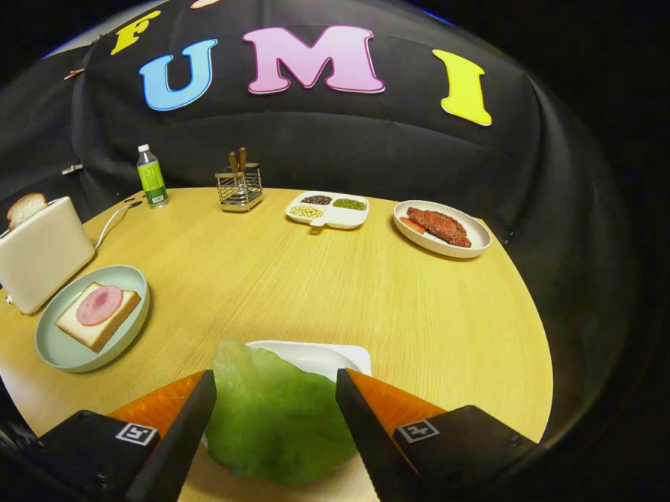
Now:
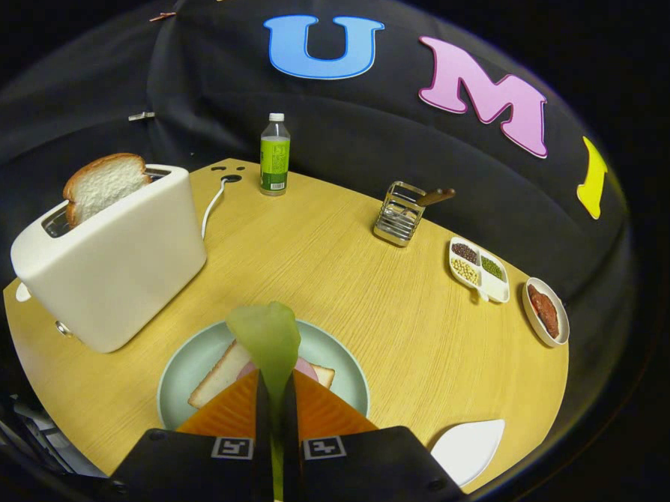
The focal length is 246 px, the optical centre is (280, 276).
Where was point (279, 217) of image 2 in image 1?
[154, 220]
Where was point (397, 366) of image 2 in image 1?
[197, 289]
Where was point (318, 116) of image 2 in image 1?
[187, 137]
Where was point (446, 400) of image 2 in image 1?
[248, 314]
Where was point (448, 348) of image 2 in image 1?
[261, 272]
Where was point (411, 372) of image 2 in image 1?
[210, 292]
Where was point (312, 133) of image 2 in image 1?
[186, 152]
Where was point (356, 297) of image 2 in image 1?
[183, 252]
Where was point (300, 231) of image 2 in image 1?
[164, 224]
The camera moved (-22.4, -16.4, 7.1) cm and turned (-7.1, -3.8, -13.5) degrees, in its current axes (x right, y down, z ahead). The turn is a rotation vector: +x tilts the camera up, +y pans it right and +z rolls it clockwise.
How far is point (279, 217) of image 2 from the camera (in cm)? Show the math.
Match in image 1: (154, 220)
Lens distortion: too large to triangulate
Depth ≈ 46.7 cm
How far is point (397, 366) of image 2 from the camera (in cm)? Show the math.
Match in image 1: (197, 289)
Lens distortion: too large to triangulate
Depth ≈ 24.9 cm
